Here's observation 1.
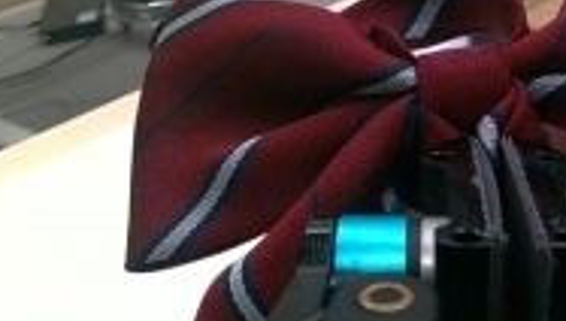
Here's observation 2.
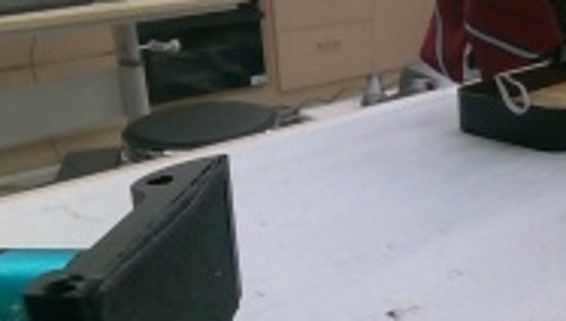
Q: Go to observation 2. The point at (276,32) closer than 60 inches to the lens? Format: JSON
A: {"estimate": false}
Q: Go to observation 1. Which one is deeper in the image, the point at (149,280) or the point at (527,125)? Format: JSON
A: {"estimate": "point at (149,280)"}
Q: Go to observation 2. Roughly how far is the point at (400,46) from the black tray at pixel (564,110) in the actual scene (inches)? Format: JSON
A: {"estimate_in": 123.1}
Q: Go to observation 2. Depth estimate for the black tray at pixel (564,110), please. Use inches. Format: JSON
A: {"estimate_in": 15.5}
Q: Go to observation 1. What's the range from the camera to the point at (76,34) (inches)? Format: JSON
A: {"estimate_in": 86.6}
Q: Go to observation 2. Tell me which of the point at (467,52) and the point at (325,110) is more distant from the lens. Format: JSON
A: {"estimate": "point at (325,110)"}
